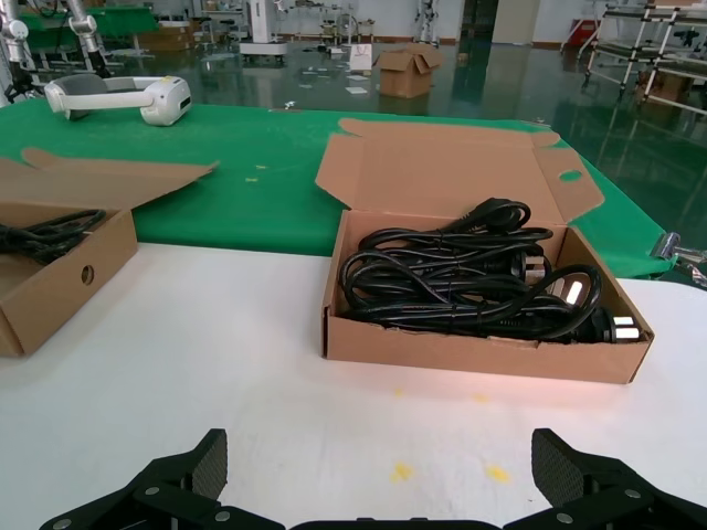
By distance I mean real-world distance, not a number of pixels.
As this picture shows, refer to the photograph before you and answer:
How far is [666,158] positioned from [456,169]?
10.582 feet

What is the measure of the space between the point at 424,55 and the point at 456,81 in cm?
115.5

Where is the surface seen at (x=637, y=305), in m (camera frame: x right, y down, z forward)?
(0.276, 0.038, 0.419)

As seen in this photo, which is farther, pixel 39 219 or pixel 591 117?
pixel 591 117

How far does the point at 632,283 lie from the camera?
0.45 m

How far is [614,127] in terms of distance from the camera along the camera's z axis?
3.47 metres

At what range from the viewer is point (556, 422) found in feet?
0.99

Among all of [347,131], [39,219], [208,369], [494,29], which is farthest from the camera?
[494,29]

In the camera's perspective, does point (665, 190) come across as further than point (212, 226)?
Yes

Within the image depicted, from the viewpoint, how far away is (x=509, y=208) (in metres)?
0.40

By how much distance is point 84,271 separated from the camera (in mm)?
394

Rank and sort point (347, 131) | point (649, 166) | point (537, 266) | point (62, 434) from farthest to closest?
point (649, 166) > point (347, 131) > point (537, 266) > point (62, 434)

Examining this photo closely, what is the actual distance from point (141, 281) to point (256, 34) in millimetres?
5638

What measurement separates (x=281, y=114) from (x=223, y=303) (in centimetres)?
63.1

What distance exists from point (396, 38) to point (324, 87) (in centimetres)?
292.3

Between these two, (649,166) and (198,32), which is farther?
(198,32)

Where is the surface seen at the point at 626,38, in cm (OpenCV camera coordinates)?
(300.5, -253.4, 473.5)

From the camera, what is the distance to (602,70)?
194.65 inches

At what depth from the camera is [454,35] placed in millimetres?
6393

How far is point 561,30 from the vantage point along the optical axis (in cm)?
574.3

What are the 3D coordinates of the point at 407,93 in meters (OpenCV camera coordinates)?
(0.445, -1.498, 3.725)

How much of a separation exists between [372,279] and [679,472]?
0.24 m

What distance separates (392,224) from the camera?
457 millimetres
